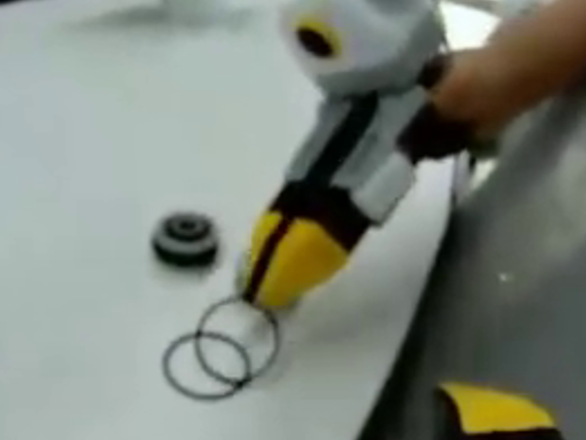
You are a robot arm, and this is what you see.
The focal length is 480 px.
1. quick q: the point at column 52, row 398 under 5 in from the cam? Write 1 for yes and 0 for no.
0
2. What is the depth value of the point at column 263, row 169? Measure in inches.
16.4 in.
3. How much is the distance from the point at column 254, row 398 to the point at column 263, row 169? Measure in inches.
9.1 in.
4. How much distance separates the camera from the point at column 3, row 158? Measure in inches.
14.7 in.
